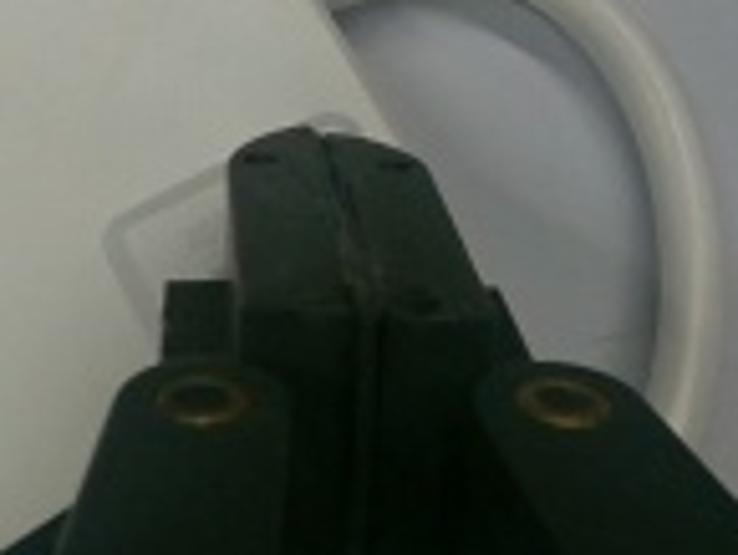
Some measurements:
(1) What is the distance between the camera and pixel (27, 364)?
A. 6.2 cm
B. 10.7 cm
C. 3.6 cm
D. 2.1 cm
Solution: B. 10.7 cm
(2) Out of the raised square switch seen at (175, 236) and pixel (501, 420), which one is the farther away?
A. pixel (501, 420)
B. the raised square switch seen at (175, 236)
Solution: B. the raised square switch seen at (175, 236)
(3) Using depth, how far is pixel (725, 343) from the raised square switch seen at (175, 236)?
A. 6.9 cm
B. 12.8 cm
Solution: A. 6.9 cm
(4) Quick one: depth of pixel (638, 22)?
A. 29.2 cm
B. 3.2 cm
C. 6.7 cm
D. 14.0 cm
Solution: D. 14.0 cm
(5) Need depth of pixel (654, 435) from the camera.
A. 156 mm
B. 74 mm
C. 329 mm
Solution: B. 74 mm
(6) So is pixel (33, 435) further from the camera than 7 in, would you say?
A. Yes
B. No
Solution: B. No
